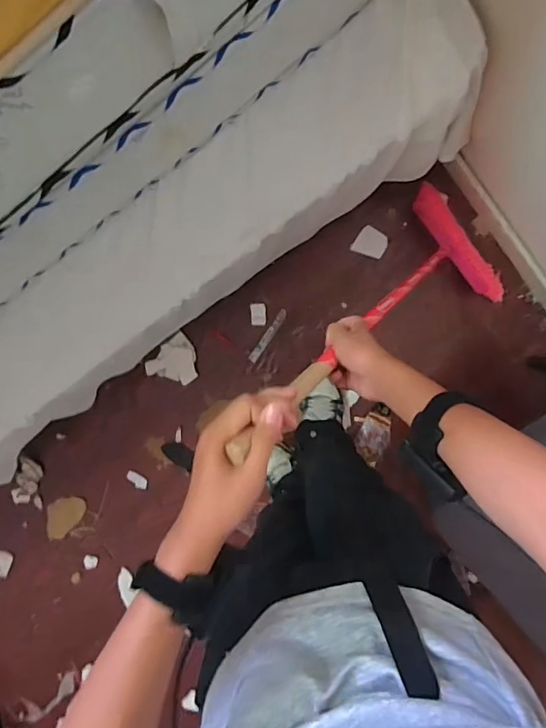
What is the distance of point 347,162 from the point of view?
0.804 m

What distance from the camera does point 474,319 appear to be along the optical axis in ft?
4.058

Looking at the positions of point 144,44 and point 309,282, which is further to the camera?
point 309,282

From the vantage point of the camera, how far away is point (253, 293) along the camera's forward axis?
1240 mm

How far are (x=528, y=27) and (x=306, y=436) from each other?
903 millimetres

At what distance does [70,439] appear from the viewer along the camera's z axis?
4.438 feet

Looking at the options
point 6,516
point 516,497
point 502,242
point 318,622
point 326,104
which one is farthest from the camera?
point 6,516

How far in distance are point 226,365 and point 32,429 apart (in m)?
0.492

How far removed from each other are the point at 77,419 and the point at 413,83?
3.788 ft

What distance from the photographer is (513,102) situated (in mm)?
907

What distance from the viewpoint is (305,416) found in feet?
3.983

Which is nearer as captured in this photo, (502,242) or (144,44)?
(144,44)

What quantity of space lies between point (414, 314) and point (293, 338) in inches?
13.10

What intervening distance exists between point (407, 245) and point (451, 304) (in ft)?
0.641

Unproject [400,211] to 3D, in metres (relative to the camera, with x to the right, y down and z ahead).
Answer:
(0.326, -0.394, 1.200)

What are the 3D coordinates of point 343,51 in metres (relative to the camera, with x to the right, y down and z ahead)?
(0.117, -0.520, 0.761)

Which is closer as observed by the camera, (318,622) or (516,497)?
(516,497)

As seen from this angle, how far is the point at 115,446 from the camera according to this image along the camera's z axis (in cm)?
134.2

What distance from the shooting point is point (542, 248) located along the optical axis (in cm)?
111.1

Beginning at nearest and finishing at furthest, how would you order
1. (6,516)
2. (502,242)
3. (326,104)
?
1. (326,104)
2. (502,242)
3. (6,516)

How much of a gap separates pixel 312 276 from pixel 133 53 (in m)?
0.803

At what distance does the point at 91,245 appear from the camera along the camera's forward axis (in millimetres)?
869

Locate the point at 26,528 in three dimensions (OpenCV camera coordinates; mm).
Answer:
(-708, 469, 1384)
